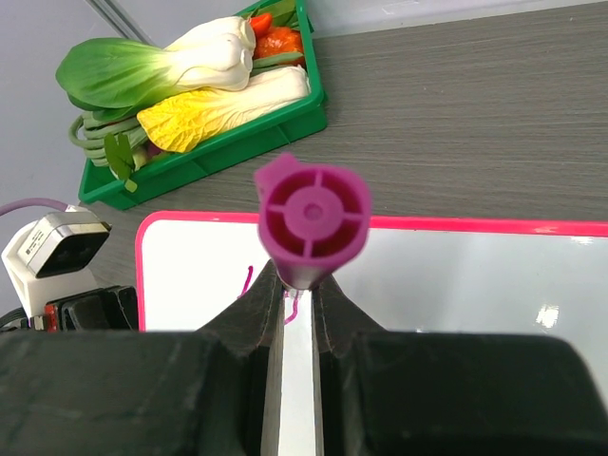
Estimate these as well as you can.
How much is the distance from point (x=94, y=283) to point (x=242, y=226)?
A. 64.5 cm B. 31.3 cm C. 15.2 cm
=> C. 15.2 cm
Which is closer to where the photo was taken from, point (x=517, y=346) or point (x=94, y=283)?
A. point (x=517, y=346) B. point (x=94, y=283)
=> A. point (x=517, y=346)
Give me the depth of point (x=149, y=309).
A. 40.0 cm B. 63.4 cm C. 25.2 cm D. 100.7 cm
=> C. 25.2 cm
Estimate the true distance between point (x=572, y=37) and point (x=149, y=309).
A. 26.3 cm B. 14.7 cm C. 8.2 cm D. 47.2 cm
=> D. 47.2 cm
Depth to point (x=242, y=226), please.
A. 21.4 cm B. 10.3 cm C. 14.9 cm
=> A. 21.4 cm
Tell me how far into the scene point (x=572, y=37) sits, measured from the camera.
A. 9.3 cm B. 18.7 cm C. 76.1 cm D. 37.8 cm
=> D. 37.8 cm
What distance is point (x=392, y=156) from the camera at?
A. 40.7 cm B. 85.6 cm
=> A. 40.7 cm
